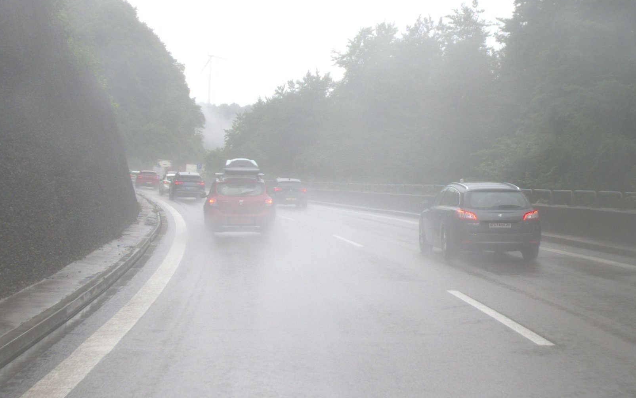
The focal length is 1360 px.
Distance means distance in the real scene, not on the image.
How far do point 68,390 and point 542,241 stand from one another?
15.3m

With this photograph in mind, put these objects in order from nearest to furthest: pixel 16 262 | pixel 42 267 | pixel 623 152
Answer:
pixel 16 262 → pixel 42 267 → pixel 623 152

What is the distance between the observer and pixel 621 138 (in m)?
53.7

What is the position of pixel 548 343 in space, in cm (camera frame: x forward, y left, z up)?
(1260, -214, -133)

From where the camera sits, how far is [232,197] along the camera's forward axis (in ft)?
105

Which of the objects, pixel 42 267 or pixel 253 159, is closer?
pixel 42 267

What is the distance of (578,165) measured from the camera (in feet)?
189

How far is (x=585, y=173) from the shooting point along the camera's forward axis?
55852mm

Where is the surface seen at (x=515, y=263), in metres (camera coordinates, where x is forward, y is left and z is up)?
(23.96, -3.49, -1.14)

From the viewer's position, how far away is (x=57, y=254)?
733 inches

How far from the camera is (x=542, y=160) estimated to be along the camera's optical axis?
58.7 metres

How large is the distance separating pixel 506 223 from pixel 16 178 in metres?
9.61

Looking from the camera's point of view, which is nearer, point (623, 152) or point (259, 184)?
point (259, 184)

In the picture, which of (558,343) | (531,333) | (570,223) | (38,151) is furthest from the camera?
(570,223)

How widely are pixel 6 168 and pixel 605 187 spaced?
41.3m

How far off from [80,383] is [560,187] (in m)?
46.8

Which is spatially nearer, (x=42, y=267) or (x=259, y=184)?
(x=42, y=267)

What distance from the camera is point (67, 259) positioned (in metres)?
19.4

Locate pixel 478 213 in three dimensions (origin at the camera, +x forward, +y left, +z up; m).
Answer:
(23.99, -2.83, -0.26)

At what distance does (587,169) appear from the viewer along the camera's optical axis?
55.8 meters

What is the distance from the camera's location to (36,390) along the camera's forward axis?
9833mm

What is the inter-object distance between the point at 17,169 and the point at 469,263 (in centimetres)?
939

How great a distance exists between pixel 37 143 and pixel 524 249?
9084mm
